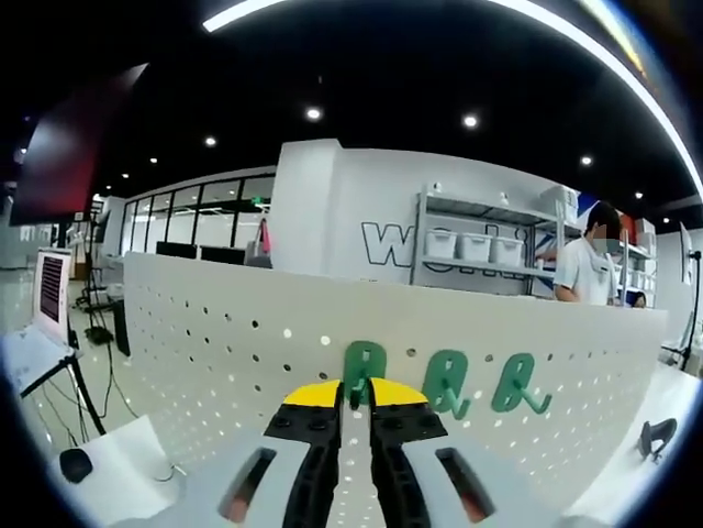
> What's the camera's distance to the pegboard seen at (198, 352), in feet? Digits only.
0.5
> What's the camera's distance to the spot at (215, 371), in feet? Digits only.
0.5
> What's the camera's distance to the spot at (546, 262), in feet? Digits only.
6.3
> What's the camera's distance to the spot at (277, 218), in feet? Digits only.
8.1
> What's the camera's distance to the spot at (392, 271), in feet? Digits only.
8.1
> What's the camera's distance to the spot at (487, 288), in feet? Digits only.
7.4
> Looking at this photo, is the spot at (289, 347) farther from the camera than the spot at (432, 155)?
No.
